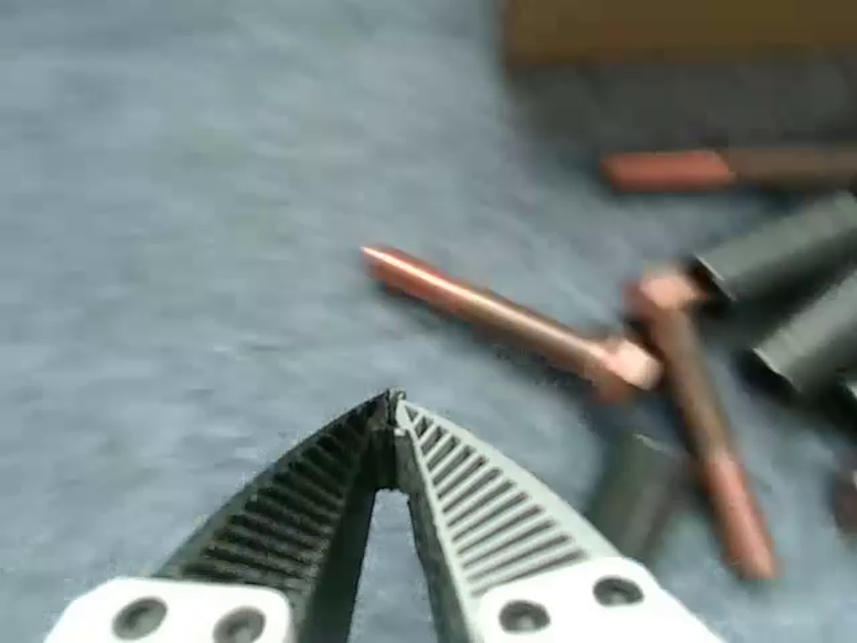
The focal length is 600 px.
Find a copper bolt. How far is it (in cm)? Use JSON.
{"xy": [613, 362], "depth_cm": 12.2}
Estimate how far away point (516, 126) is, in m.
0.141
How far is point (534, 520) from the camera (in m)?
0.091
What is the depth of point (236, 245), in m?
0.145
